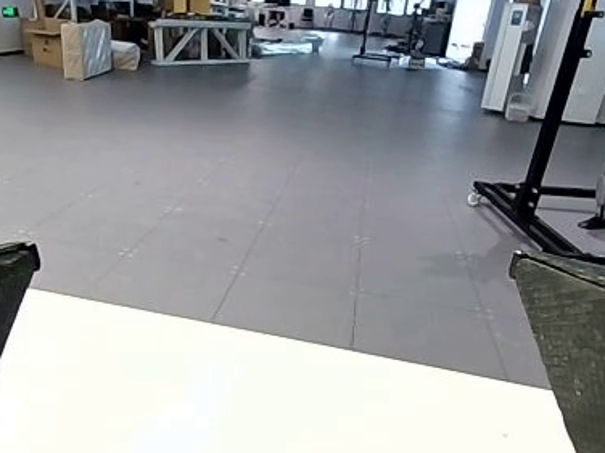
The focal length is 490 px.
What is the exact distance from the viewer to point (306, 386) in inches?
17.18

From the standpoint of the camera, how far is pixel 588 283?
0.253 ft

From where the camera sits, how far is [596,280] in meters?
0.08

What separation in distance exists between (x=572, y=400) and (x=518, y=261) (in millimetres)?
27

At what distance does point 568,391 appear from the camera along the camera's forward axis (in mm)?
81

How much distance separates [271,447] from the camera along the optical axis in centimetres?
37.5

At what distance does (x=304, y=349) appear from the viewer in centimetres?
48.0

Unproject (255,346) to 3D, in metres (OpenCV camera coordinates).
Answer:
(-0.047, 0.117, 0.477)

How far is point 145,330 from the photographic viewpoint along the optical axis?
48.2cm

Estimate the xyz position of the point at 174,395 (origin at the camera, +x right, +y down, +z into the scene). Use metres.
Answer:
(-0.108, 0.143, 0.411)

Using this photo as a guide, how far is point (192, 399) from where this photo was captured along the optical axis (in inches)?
16.11

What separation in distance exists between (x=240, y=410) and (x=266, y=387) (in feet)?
0.11

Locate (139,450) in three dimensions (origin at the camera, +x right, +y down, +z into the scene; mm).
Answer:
(-121, 166, 360)

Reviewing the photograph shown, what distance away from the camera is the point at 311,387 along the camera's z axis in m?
0.43
